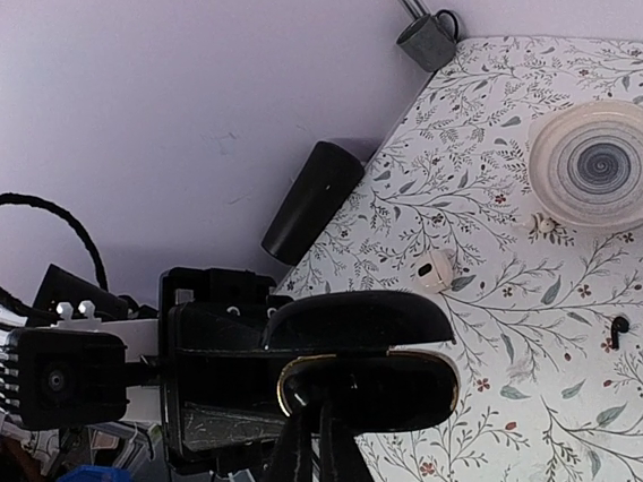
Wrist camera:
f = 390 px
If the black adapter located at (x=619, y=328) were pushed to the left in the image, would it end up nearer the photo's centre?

yes

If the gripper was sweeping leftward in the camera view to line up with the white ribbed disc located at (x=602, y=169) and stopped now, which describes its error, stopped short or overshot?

overshot

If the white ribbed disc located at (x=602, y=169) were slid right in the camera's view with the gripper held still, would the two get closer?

no

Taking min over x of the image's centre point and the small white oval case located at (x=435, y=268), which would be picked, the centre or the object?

the centre

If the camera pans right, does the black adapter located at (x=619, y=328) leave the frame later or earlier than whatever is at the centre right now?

later

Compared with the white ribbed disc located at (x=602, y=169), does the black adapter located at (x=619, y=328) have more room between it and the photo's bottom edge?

no

